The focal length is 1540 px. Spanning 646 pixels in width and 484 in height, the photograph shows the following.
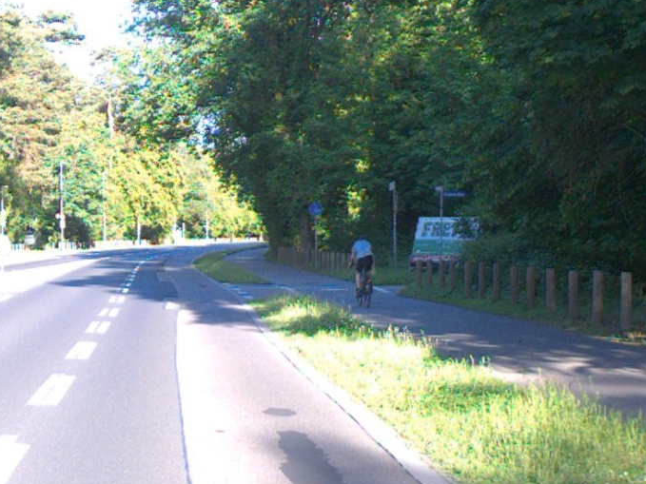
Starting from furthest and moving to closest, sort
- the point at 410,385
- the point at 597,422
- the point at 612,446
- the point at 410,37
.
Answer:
1. the point at 410,37
2. the point at 410,385
3. the point at 597,422
4. the point at 612,446

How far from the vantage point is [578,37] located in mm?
23054

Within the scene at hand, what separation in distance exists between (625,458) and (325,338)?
44.6 feet

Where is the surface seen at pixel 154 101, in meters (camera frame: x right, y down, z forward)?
(-8.47, -6.76, 76.95)

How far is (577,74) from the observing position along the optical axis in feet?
75.0

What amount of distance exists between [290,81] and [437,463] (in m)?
64.5

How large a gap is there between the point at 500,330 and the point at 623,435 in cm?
1477

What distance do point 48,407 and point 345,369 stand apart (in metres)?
5.46

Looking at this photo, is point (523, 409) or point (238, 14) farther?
point (238, 14)

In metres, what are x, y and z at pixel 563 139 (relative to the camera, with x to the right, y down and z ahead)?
(4.35, -1.79, 28.50)

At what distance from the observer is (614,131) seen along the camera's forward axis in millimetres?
34298

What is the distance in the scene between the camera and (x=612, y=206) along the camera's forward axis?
1382 inches

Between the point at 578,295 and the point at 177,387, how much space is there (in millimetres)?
16718

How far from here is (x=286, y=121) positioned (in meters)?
75.7

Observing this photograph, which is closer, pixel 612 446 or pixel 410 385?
pixel 612 446

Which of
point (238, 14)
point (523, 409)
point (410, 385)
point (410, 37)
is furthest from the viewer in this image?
point (238, 14)

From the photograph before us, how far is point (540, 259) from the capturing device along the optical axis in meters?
33.0

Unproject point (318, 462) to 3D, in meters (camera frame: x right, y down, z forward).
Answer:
(-0.04, 1.48, 10.86)

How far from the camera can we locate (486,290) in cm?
3587

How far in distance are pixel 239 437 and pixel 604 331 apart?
13626mm

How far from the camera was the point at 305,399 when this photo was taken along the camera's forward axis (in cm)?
1518

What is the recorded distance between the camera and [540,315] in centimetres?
2906
